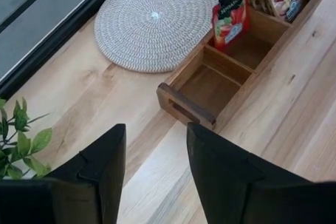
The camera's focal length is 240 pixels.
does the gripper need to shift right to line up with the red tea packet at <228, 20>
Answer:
yes
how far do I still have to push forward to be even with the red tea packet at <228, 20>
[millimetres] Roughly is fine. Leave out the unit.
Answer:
191
